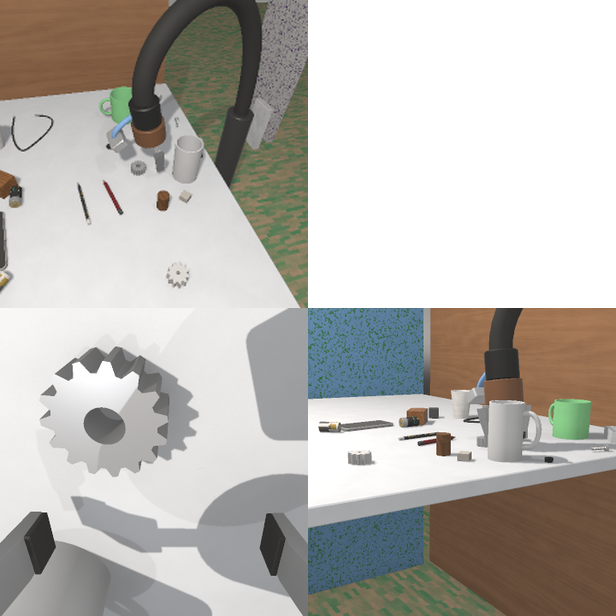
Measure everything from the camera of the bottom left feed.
line length the spot at <251, 530> to the gear at <98, 428>	98 mm
camera proximity the spot at <251, 530> vs the gear at <98, 428>	The gear at <98, 428>
camera-nearest of the spot at <125, 566> and the spot at <2, 359>	The spot at <2, 359>
d(the spot at <114, 339>, the spot at <2, 359>)	41 mm
Euclidean the spot at <125, 566>–the spot at <171, 560>	30 mm
